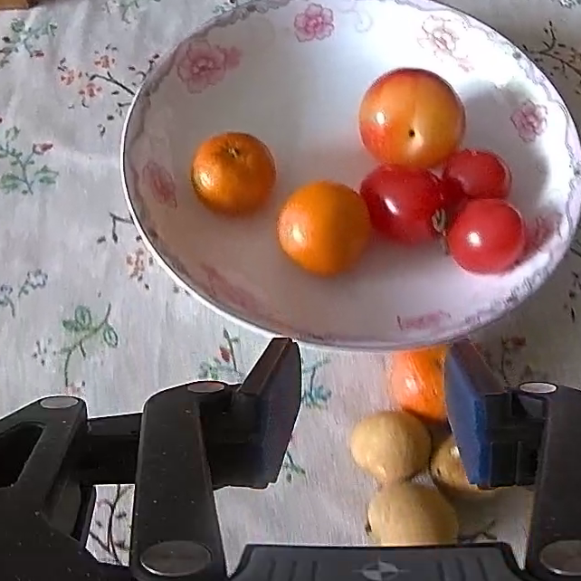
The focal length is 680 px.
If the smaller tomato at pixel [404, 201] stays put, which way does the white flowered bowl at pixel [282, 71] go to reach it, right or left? right
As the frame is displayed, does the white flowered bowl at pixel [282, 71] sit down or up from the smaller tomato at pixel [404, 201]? up
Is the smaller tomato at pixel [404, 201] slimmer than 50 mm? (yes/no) yes
